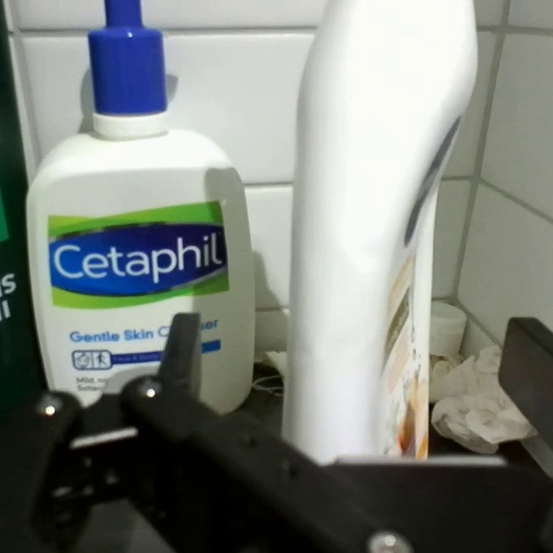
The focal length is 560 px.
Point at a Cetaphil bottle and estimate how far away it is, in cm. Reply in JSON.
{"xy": [139, 180], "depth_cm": 22.5}
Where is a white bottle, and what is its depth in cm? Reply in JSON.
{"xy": [353, 230], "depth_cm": 13.5}
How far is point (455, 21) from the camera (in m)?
0.144
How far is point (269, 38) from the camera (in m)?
0.267
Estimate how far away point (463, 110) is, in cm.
15.6
